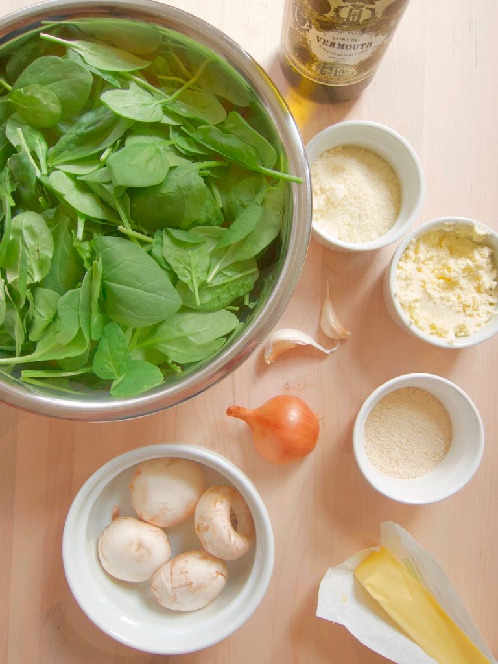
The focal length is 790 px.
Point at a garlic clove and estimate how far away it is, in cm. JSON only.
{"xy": [288, 342], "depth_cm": 52.1}
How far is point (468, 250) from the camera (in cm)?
52.4
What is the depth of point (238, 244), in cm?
46.5
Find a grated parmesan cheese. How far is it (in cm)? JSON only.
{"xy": [354, 194], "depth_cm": 51.6}
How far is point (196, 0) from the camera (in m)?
0.527
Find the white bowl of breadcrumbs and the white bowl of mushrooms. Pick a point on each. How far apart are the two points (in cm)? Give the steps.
White bowl of breadcrumbs: at (417, 438), depth: about 54.9 cm
White bowl of mushrooms: at (168, 549), depth: about 52.9 cm
Gap across the image: about 18.6 cm
Depth gap = 54.9 - 52.9 = 2.0 cm
Straight-line distance = sqrt(gap across the image^2 + depth gap^2) = sqrt(18.6^2 + 2.0^2) = 18.7 cm
